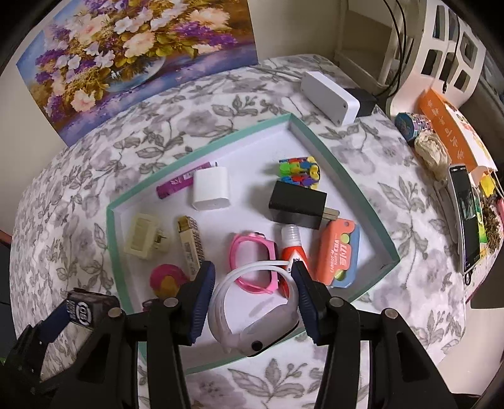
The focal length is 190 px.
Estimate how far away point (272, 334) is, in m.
0.10
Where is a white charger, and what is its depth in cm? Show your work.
Position in the image: (210, 186)
Edges: (208, 168), (212, 209)
Apparent span = sqrt((212 - 208)^2 + (209 - 168)^2) = 41 px
True span ≈ 4.8 cm
Distance = focal length * true span / apparent span = 190 * 4.8 / 41 = 22.2 cm
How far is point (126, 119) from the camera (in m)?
0.33
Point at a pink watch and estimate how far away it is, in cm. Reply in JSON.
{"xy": [258, 238], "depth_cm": 18.9}
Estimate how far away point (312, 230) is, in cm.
20.2
